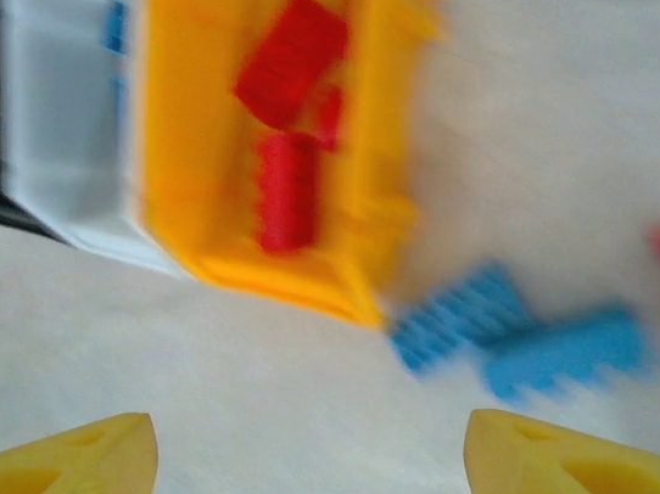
Prompt: Do I correct left or right to get aligned with the blue lego at [605, 336]? Return JSON.
Response: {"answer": "right"}

Prompt: How far is the yellow-orange bin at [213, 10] from the fingertips, broken down into sideways, up-down and forward-back? Give it in cm. Return JSON. Count right and down and forward as positive.
Response: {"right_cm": -4.7, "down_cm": -7.8, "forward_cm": 20.6}

Prompt: In the approach direction, what's the distance between the fingertips and the blue lego at [605, 336]? Give it in cm. Return JSON.
Response: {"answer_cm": 8.3}

